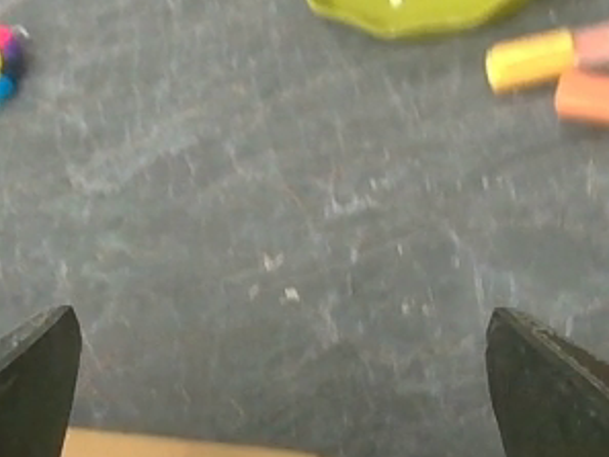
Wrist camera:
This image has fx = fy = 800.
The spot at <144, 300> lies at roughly 0.469 metres from the camera.
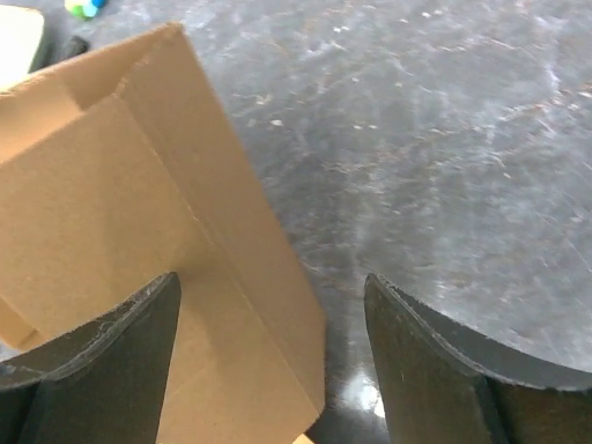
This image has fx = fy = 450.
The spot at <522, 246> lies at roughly 0.225 metres from the camera.
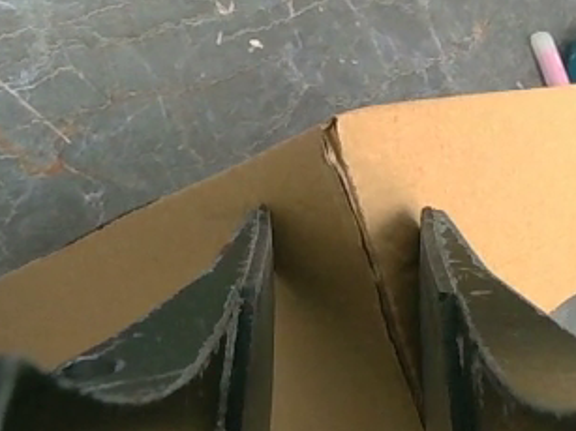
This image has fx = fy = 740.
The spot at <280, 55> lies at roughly 0.392 metres from the camera.
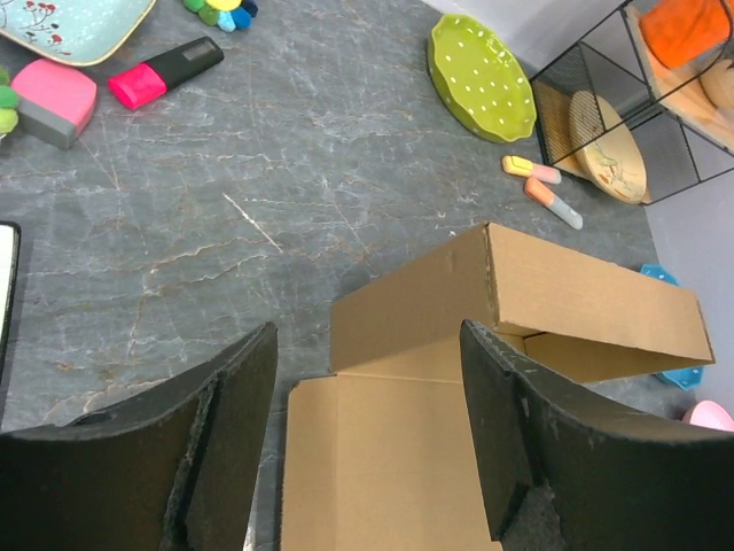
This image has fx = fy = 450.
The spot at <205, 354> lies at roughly 0.322 metres from the camera.
